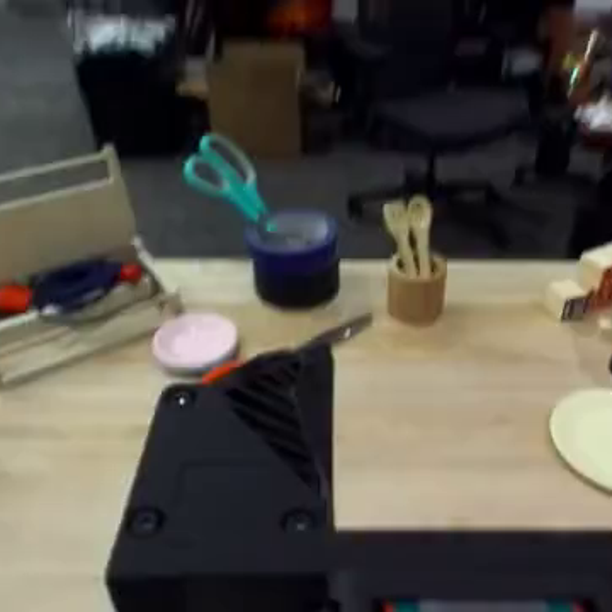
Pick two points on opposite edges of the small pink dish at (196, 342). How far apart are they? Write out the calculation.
True span ≈ 8.1 cm
Opposite edges: (152, 344), (237, 344)
Span in the image = 237 - 152 = 85 px
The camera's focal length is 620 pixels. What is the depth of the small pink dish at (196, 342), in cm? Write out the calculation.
Depth = focal length × true span / span in the image = 620 × 8.1 / 85 = 59.1 cm
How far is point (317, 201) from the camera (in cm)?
280.4
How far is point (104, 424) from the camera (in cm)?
52.7
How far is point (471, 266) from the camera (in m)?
0.727
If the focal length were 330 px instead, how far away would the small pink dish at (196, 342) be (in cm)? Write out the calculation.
Depth = focal length × true span / span in the image = 330 × 8.1 / 85 = 31.4 cm
